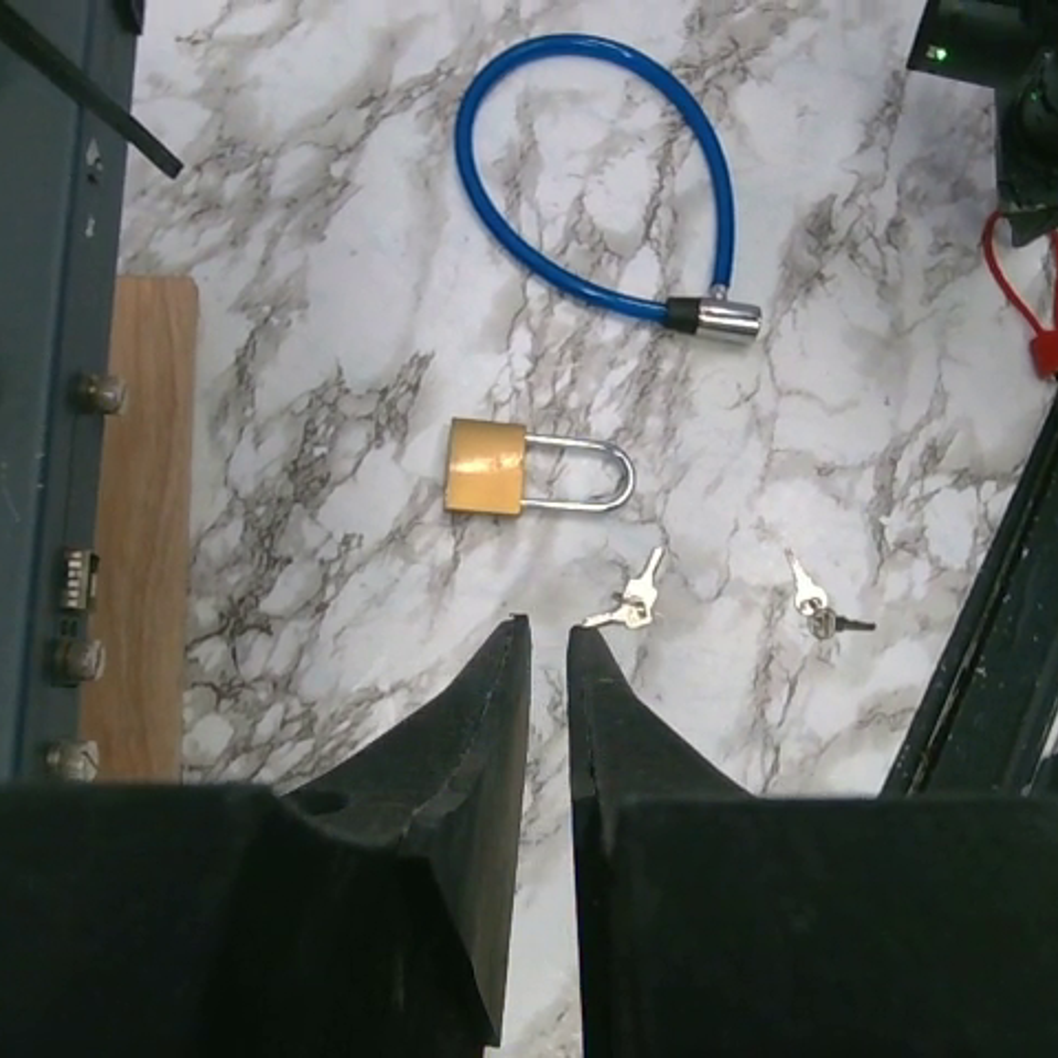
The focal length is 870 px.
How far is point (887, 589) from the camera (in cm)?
55.7
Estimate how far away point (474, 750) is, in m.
0.09
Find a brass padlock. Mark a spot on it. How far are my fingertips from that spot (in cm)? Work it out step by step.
Where the fingertips would meet: at (548, 648), depth: about 14.9 cm
Brass padlock: at (488, 450), depth: about 51.5 cm
Forward = object depth - fingertip depth = 51.5 - 14.9 = 36.6 cm
Right of the fingertips: about -5.2 cm
Down from the fingertips: about -7.2 cm
Distance = sqrt(forward^2 + right^2 + down^2) = sqrt(36.6^2 + (-5.2)^2 + (-7.2)^2) = 37.7 cm
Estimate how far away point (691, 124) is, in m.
0.60
